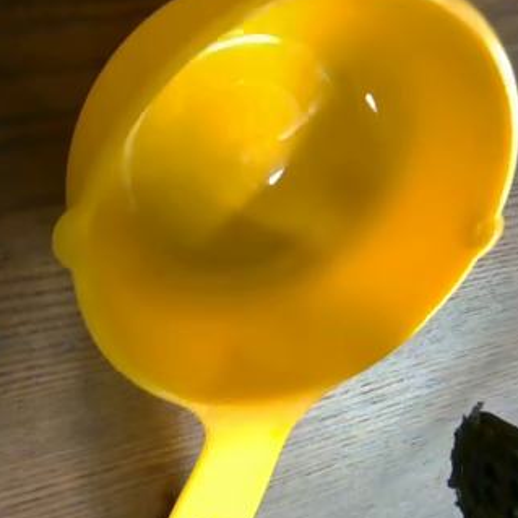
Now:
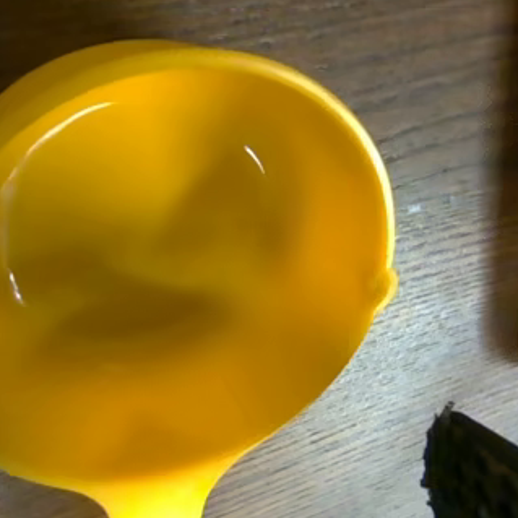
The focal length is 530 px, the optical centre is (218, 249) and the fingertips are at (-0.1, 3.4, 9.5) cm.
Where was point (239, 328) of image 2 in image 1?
[326, 275]
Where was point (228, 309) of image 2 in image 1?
[317, 251]
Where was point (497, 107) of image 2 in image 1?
out of view
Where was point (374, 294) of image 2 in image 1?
[477, 240]
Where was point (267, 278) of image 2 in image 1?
[361, 223]
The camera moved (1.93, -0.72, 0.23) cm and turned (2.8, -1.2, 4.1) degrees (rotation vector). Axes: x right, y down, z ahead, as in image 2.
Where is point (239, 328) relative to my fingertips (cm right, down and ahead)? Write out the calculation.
Match in image 1: (326, 275)
Lens distortion: small
With the camera's turn undone = (326, 275) rotated by (-2.8, 1.2, -4.1) degrees = (341, 293)
Shift in x = 341 - 239 = 102 px
Pixels from centre = 341 - 218 = 123 px
Depth = (focal length * move right - pixels from centre * move ahead) / shift = (530 * 1.93 - 123 * 0.23) / 102 = (1022.9 - 28.29) / 102 = 994.61 / 102 = 9.8 cm
Right of the camera = (x - centre x) * depth / focal length = (239 - 218) * 9.8 / 530 = 0.4 cm
Down from the camera = (y - centre y) * depth / focal length = (328 - 249) * 9.8 / 530 = 1.5 cm
Offset = (right, down, depth) - fingertips = (0.4, 1.5, 9.8) - (-0.1, 3.4, 9.5) = (0.5, -1.9, 0.3) cm
Between the fingers? maybe
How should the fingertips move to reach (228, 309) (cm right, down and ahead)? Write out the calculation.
Match in image 1: (317, 251)
Lens distortion: small
With the camera's turn undone = (317, 251) rotated by (-2.8, 1.2, -4.1) degrees = (329, 269)
Shift in x = 329 - 228 = 101 px
Pixels from centre = 329 - 218 = 111 px
Depth = (focal length * move right - pixels from centre * move ahead) / shift = (530 * 1.93 - 111 * 0.23) / 101 = (1022.9 - 25.53) / 101 = 997.37 / 101 = 9.9 cm
Right of the camera = (x - centre x) * depth / focal length = (228 - 218) * 9.9 / 530 = 0.2 cm
Down from the camera = (y - centre y) * depth / focal length = (309 - 249) * 9.9 / 530 = 1.1 cm
Offset = (right, down, depth) - fingertips = (0.2, 1.1, 9.9) - (-0.1, 3.4, 9.5) = (0.3, -2.3, 0.4) cm
Between the fingers? no
